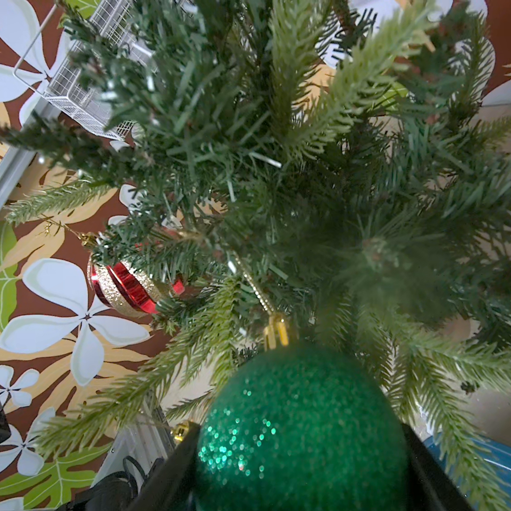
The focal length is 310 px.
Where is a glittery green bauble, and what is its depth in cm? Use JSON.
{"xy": [299, 451], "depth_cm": 6.6}
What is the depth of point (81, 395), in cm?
67.5
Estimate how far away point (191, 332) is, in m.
0.160
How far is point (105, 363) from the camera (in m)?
0.691
